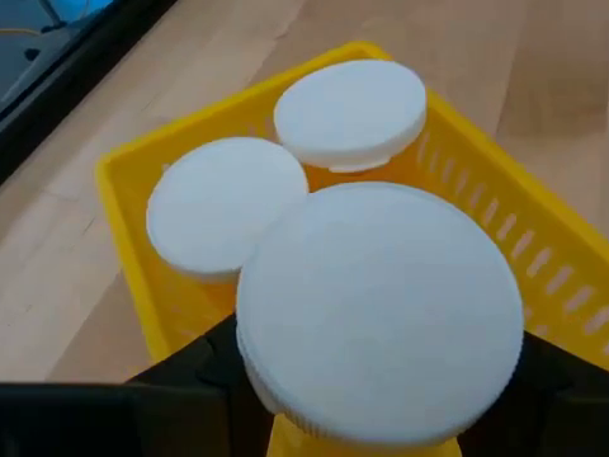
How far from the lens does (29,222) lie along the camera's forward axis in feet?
0.671

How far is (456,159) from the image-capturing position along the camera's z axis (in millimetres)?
137

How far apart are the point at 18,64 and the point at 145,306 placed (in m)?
2.263

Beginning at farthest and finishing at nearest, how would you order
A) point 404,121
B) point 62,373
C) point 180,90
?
1. point 180,90
2. point 62,373
3. point 404,121

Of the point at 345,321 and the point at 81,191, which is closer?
the point at 345,321

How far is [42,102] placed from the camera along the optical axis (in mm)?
235

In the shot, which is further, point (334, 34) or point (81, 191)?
point (334, 34)

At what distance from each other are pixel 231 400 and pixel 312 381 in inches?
0.51

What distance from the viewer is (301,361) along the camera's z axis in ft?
0.204

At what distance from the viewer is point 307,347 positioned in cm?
6.3

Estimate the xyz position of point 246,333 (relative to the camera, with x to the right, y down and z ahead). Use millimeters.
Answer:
(-9, 17, 66)

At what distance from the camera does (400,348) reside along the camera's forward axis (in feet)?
0.205

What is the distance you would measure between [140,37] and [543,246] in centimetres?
28.4

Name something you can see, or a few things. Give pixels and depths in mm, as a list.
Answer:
- pill bottle (379, 311): 65 mm

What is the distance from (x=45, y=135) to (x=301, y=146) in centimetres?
19.4

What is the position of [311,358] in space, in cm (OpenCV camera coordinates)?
(0.1, 2.0, 6.2)

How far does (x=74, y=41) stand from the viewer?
0.263 m

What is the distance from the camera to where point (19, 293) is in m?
0.183
